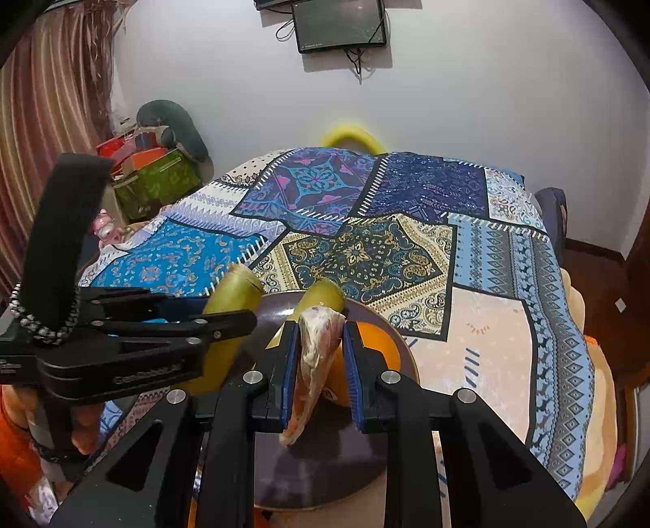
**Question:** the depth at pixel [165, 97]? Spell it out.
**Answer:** one hundred thirteen centimetres

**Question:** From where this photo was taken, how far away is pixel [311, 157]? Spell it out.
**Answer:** forty-nine centimetres

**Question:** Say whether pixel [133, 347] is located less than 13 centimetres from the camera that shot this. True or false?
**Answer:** true

